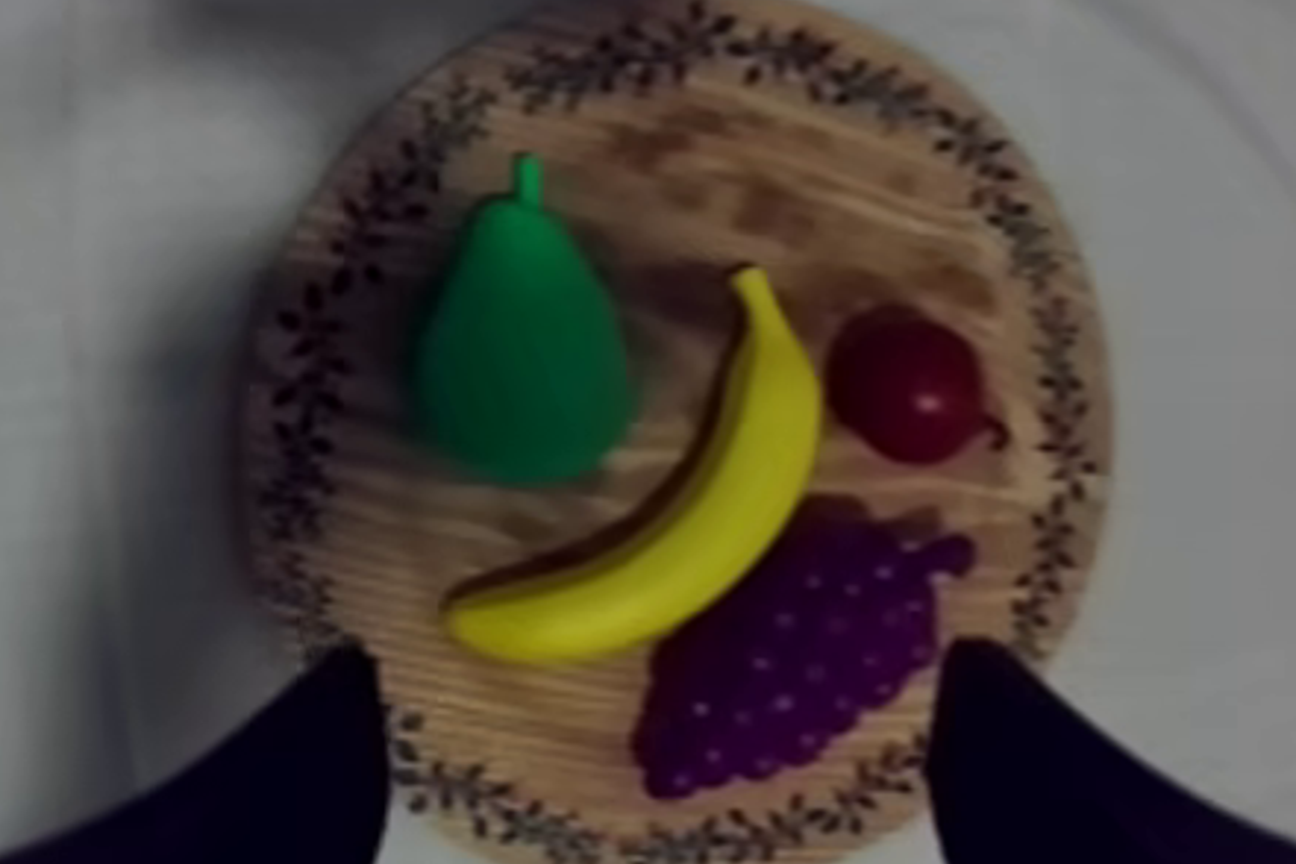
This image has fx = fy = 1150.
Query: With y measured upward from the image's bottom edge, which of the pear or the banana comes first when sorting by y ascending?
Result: the banana
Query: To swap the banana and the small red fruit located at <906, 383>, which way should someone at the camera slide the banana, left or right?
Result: right
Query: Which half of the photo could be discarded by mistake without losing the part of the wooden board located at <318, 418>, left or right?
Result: right
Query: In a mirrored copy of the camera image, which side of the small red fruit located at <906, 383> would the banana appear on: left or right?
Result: right
